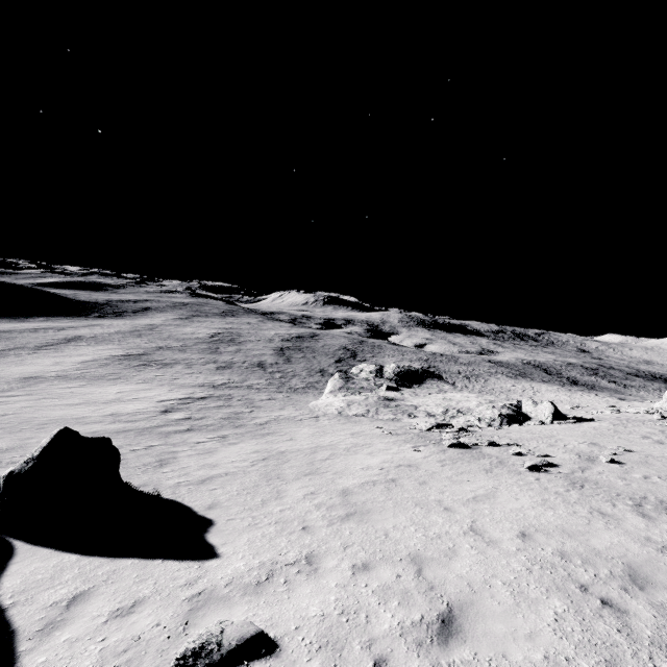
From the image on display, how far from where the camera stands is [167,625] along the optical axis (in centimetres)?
511

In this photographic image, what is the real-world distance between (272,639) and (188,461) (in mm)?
11061

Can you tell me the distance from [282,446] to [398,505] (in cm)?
897

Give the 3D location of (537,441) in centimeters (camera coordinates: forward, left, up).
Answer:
(1933, -1181, -625)

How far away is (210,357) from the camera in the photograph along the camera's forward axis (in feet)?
210

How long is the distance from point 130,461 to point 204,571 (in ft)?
32.5

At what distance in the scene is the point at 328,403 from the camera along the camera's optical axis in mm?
35031

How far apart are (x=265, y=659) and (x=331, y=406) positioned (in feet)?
97.0

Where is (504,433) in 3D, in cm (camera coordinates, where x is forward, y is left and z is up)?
(2312, -1189, -690)

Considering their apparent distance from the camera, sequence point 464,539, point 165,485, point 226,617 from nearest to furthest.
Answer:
point 226,617 → point 464,539 → point 165,485

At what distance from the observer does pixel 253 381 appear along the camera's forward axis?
49.0 meters

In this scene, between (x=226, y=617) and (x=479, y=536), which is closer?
(x=226, y=617)

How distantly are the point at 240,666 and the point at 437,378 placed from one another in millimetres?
49922

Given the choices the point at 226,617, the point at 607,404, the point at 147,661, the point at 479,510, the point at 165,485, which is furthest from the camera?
the point at 607,404

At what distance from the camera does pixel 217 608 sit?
549 centimetres

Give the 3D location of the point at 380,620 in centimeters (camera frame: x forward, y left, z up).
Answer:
(518, -74, -446)

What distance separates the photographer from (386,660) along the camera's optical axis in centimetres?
445

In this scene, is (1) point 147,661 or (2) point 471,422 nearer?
(1) point 147,661

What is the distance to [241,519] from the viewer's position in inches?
349

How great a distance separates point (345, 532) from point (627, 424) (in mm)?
26453

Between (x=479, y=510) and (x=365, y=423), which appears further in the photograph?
(x=365, y=423)

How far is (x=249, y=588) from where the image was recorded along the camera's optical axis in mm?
6008

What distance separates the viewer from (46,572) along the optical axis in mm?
6535
